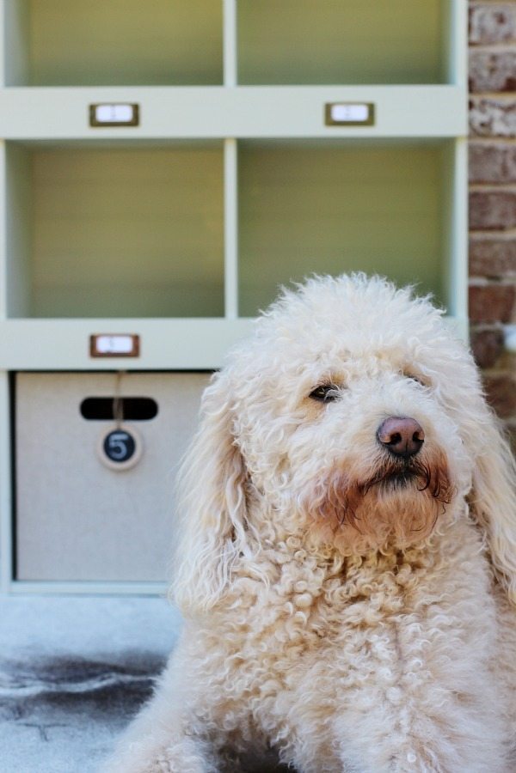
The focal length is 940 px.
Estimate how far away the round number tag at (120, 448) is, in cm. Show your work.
Endpoints: (120, 425), (120, 471)
Physical span ≈ 9.7 cm
Span in the image = 471 − 425 = 46 px
Depth = focal length × physical span / span in the image = 940 × 9.7 / 46 = 198.2 cm
